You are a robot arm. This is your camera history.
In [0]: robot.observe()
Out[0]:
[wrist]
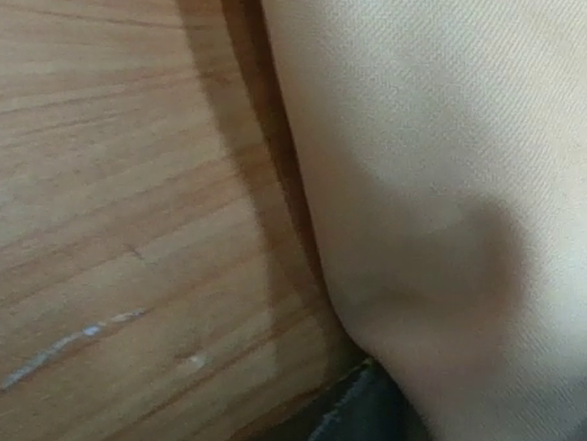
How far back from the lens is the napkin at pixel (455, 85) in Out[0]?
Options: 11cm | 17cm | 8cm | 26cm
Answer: 11cm
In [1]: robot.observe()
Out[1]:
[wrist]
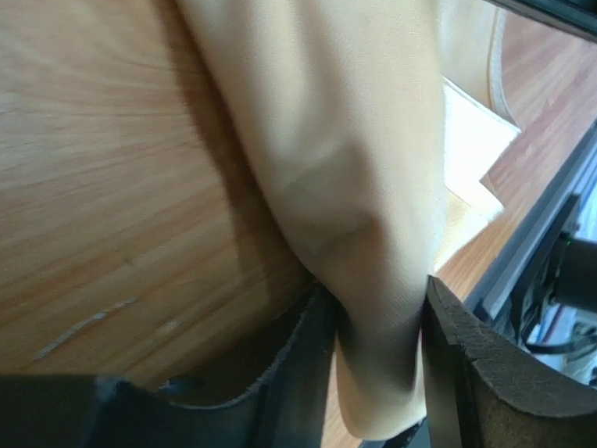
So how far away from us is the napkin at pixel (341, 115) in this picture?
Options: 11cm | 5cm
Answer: 11cm
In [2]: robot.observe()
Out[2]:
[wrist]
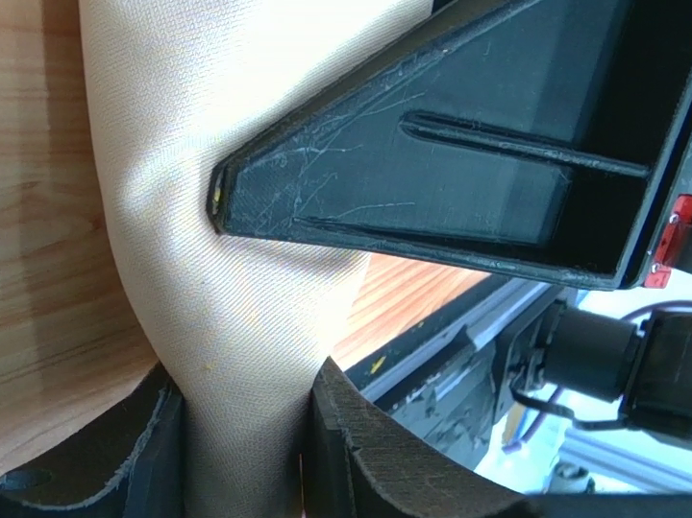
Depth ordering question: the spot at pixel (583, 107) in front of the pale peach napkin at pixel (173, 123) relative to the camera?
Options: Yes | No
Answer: No
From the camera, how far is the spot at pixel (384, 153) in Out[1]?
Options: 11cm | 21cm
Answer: 11cm
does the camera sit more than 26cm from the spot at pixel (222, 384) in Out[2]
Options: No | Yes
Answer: No
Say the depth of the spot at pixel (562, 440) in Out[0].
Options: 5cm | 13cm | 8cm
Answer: 13cm
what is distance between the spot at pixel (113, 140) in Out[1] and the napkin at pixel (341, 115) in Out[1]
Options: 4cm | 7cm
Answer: 4cm
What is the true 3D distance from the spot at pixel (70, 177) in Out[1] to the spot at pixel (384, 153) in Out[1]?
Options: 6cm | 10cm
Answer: 6cm
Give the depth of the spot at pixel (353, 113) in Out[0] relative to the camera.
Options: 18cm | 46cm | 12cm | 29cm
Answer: 12cm
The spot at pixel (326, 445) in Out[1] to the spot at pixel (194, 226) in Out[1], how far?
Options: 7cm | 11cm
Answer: 11cm
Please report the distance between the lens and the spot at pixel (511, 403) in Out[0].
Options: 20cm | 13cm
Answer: 13cm
